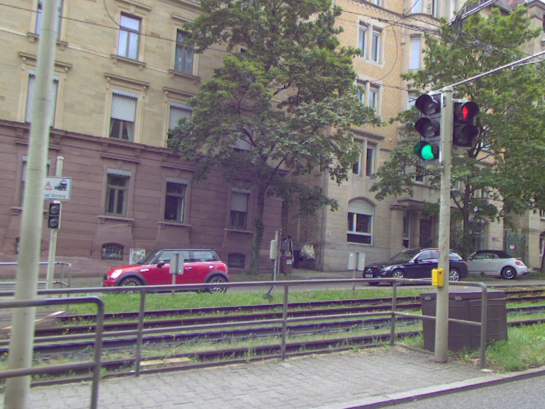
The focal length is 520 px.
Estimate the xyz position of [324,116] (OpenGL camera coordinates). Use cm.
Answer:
(184, 300, -1876)

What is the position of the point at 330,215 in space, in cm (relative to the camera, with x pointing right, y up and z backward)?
(317, -60, -2885)

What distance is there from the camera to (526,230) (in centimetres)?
3841

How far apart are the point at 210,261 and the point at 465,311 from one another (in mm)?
9575

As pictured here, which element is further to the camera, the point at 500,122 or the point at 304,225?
the point at 304,225

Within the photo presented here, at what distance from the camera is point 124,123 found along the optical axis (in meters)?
28.0

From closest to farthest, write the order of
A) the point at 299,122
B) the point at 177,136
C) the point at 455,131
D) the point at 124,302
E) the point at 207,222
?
the point at 455,131 → the point at 124,302 → the point at 177,136 → the point at 299,122 → the point at 207,222

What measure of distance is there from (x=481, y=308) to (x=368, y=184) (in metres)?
21.3

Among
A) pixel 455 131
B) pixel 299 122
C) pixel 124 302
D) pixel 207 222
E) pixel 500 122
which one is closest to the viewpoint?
pixel 455 131

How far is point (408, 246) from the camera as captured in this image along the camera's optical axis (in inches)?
1258

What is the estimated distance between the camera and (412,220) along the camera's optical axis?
32.0m

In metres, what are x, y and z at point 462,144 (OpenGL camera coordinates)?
(2.31, 0.69, -6.46)

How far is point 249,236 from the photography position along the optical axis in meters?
22.3

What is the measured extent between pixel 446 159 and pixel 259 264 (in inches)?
794

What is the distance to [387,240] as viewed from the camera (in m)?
31.0

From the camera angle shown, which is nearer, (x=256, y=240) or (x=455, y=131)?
(x=455, y=131)

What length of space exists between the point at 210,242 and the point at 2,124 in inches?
396

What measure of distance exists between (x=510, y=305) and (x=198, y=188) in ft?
51.4

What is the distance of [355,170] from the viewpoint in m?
30.4

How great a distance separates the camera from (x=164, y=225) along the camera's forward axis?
23474mm

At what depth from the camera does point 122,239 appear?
73.6ft

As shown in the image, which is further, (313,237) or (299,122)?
(313,237)

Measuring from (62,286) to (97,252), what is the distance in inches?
694
